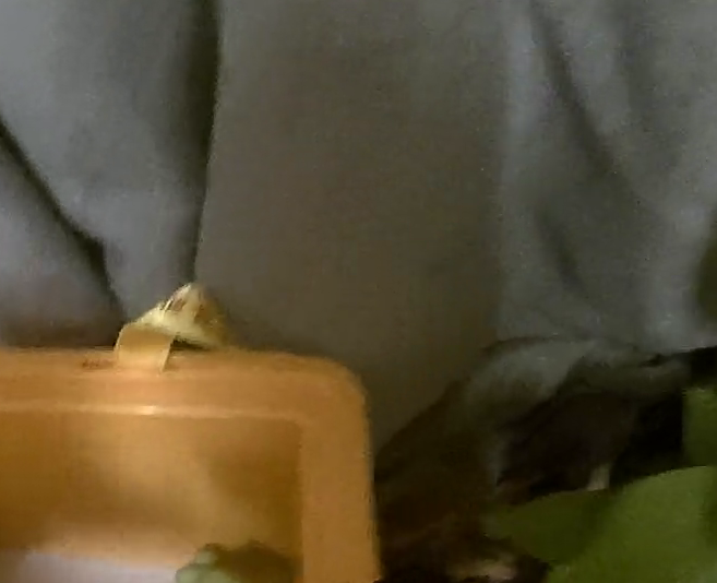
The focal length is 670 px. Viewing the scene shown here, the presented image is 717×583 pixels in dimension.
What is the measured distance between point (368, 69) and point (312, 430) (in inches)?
5.11

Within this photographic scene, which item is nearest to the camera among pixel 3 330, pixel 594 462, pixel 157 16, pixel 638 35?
pixel 157 16

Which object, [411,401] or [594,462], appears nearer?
[411,401]

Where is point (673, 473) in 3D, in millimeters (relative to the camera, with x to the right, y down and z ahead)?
(84, 41, 156)

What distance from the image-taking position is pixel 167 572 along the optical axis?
0.308m

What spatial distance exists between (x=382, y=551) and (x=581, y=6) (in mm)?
277

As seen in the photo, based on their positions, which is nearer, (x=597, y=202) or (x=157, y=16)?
(x=157, y=16)

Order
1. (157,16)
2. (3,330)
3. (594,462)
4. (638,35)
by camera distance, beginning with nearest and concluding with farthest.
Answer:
(157,16) → (638,35) → (3,330) → (594,462)

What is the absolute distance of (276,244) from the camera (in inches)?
8.65

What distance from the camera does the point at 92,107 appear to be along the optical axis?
217 mm

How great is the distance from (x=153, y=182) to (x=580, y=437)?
0.251m

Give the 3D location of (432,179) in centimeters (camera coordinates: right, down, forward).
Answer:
(2.3, -3.4, 20.4)

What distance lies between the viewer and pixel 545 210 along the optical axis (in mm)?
321

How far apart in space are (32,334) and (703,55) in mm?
296

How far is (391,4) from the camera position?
0.160 meters

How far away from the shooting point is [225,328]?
0.248 m

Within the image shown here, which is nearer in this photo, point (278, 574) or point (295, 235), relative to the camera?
point (295, 235)

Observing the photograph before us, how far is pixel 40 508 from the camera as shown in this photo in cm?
28.1

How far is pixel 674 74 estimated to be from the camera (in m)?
0.218

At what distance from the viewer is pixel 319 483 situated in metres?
0.218

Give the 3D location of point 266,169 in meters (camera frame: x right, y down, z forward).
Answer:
(-0.026, -0.036, 0.196)

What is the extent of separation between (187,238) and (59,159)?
6.0 centimetres

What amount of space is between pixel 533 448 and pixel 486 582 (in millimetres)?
77
